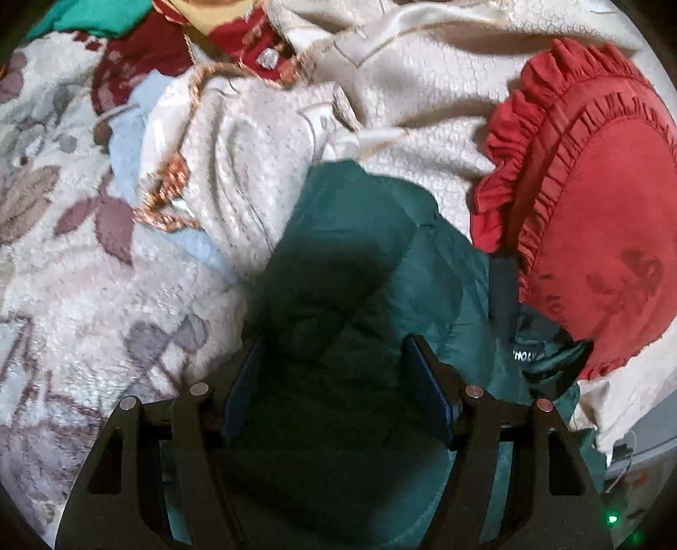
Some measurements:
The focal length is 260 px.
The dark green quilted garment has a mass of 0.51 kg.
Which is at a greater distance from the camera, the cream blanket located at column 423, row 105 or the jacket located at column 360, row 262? the cream blanket
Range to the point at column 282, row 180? 134 millimetres
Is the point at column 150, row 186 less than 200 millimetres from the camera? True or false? true
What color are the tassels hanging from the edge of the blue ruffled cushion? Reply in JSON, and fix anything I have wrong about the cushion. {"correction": "The ruffled cushion is red, not blue, and it has a gathered frill around its edge rather than tassels.", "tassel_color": null}
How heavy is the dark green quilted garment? The dark green quilted garment has a mass of 0.51 kg.
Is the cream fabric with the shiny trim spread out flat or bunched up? Bunched up and rumpled.
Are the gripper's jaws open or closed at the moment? They are open.
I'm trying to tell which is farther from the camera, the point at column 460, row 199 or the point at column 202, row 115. the point at column 460, row 199
